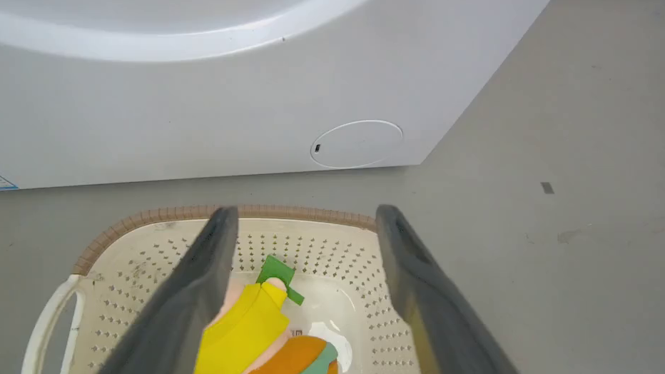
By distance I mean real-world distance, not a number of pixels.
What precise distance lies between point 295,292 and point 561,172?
487 millimetres

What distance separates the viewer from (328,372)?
0.33m

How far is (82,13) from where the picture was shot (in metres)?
0.24

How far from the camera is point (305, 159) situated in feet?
1.48

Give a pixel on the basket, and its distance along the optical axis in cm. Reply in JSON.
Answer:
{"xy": [145, 268], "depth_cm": 35.4}

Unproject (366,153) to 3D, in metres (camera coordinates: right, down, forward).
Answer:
(0.043, -0.044, 0.460)

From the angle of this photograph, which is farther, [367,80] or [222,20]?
[367,80]

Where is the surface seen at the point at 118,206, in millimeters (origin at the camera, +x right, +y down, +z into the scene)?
(-286, 27, 448)

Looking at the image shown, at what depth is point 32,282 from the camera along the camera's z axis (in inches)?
15.52

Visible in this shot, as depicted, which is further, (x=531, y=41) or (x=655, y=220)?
(x=531, y=41)

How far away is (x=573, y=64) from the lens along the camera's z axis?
719mm

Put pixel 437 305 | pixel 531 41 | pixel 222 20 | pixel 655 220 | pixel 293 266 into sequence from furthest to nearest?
pixel 531 41
pixel 655 220
pixel 293 266
pixel 222 20
pixel 437 305

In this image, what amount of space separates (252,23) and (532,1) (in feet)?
0.72

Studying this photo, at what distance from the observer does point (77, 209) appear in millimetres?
439

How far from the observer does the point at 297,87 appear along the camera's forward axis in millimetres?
324

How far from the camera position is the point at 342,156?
0.46 metres

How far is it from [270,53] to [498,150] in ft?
1.48

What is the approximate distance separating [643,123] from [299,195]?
0.68m
